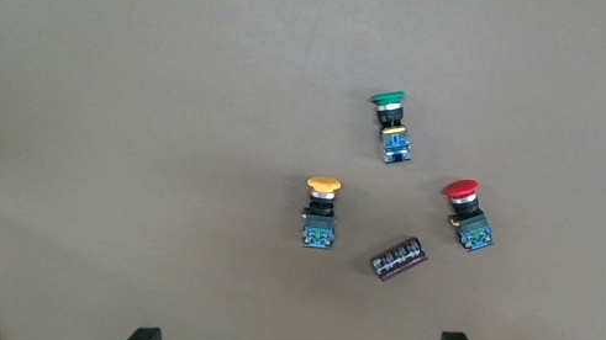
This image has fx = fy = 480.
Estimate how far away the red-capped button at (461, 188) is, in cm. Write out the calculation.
Actual size ≈ 3.9 cm
Endpoints: (444, 192), (478, 185)
Apparent size = √((478 − 444)² + (192 − 185)²) = 35 px
Distance = focal length × actual size / apparent size = 480 × 3.9 / 35 = 53.5 cm
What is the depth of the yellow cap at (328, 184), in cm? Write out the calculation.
Actual size ≈ 3.8 cm
Endpoints: (307, 184), (341, 184)
Apparent size = 341 − 307 = 34 px
Distance = focal length × actual size / apparent size = 480 × 3.8 / 34 = 53.6 cm
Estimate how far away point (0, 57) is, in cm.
55.1
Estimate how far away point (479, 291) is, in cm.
59.3
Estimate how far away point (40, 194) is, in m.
0.57
